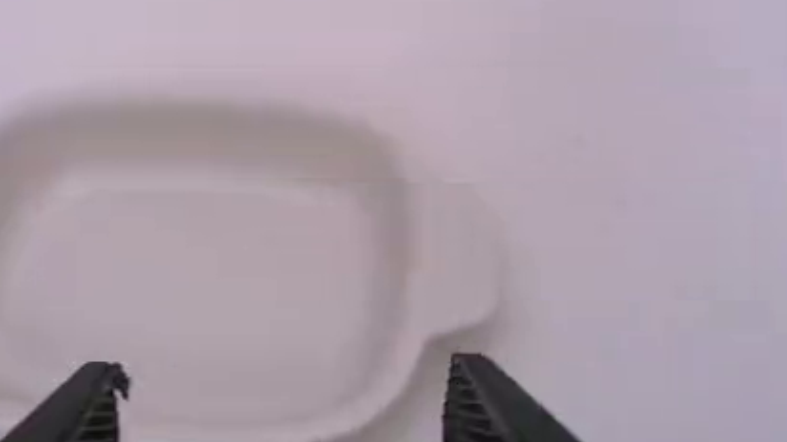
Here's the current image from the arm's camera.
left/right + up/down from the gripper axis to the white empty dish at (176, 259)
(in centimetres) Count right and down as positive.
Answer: (-4.6, 11.3)
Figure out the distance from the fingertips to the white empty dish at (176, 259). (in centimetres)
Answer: 22.1
